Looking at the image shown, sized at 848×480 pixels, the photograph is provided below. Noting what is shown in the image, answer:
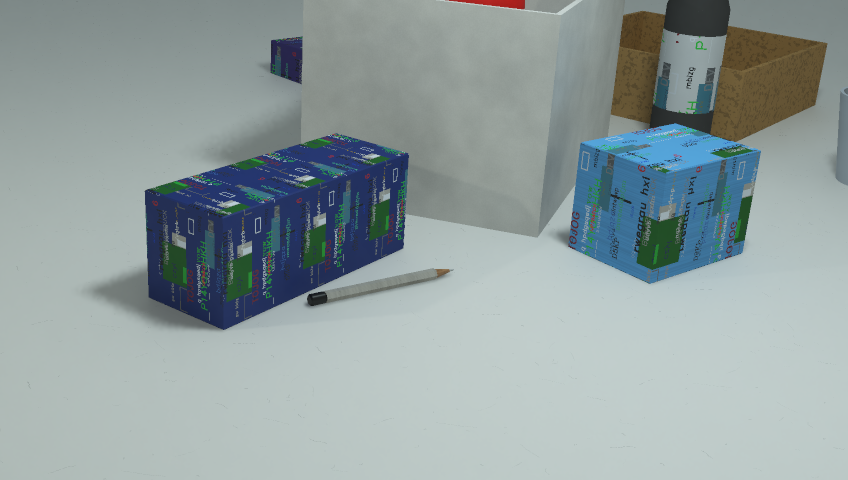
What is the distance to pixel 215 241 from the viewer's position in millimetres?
640

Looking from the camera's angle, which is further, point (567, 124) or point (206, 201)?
point (567, 124)

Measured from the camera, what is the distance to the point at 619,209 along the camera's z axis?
77.1cm

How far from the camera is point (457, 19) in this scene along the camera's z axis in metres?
0.796

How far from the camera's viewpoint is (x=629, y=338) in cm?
68.1

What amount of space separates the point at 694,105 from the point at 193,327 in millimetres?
590

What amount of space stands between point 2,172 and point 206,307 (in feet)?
1.097

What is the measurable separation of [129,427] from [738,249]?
48.0 centimetres

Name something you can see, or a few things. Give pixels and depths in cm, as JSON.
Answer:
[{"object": "box", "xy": [662, 200], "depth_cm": 73.9}]

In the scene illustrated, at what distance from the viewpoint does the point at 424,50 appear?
2.665ft

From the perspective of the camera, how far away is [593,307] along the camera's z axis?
2.366 feet

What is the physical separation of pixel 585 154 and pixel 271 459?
0.359 metres

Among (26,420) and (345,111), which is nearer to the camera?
(26,420)

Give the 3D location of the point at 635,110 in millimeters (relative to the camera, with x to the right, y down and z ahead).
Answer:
(228, -139, 1170)

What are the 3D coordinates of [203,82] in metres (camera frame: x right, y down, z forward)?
(-0.246, -0.176, 1.214)

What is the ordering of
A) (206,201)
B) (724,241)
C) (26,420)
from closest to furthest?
(26,420), (206,201), (724,241)

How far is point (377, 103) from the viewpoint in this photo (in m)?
0.840

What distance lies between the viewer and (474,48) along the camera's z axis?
799 mm
